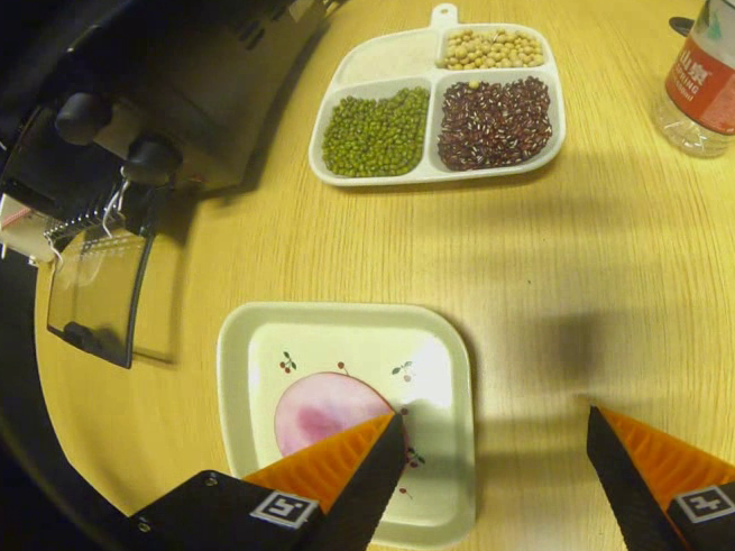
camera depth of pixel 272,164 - 24.9 cm
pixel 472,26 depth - 20.2 cm
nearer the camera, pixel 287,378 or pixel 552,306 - Pixel 552,306
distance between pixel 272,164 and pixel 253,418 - 19.1 cm
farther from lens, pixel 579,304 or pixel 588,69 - Pixel 588,69
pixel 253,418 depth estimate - 20.2 cm
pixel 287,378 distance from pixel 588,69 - 29.7 cm
